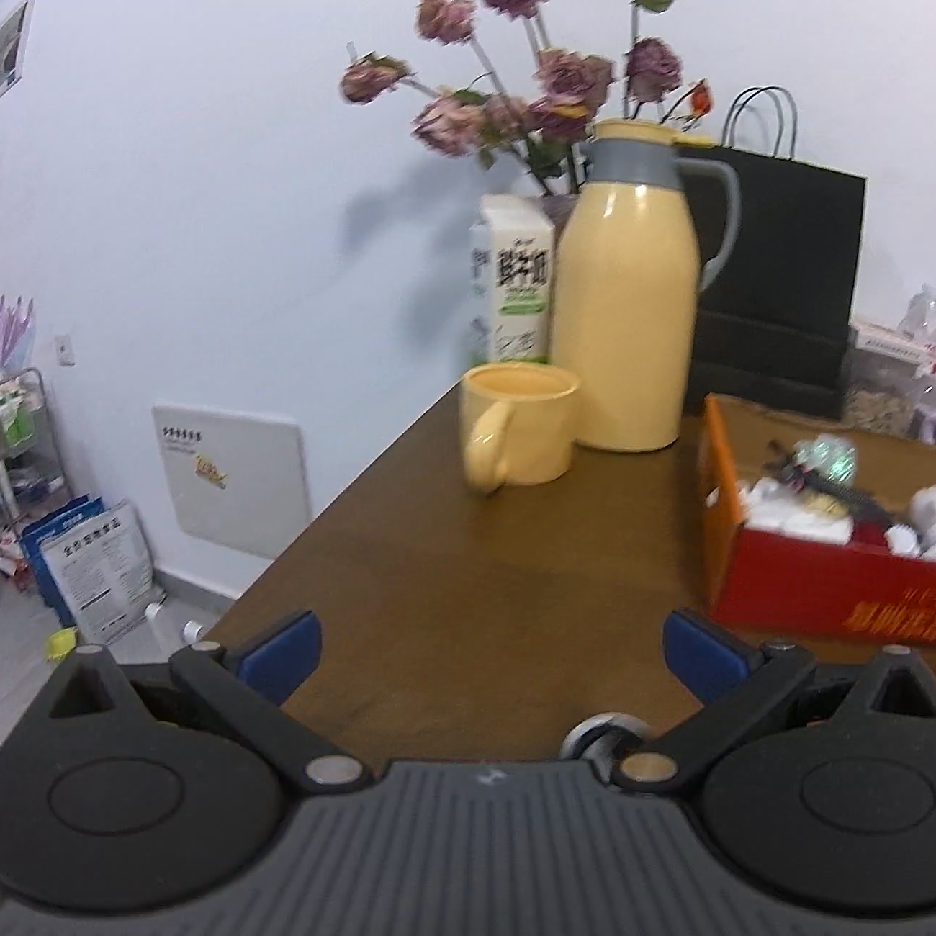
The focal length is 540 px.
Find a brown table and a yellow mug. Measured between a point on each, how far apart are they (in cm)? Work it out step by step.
Brown table: pixel (483, 577), depth: about 34.2 cm
Yellow mug: pixel (519, 433), depth: about 42.4 cm
Offset across the image: about 10.3 cm
Depth offset = 42.4 - 34.2 = 8.2 cm
Total distance = sqrt(offset across the image^2 + depth offset^2) = sqrt(10.3^2 + 8.2^2) = 13.2 cm
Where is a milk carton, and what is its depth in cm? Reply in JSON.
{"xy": [512, 289], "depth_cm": 56.4}
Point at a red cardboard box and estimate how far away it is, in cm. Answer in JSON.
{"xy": [879, 587], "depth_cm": 25.1}
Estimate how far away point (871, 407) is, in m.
0.539
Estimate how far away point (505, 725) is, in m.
0.238
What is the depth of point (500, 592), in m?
0.329
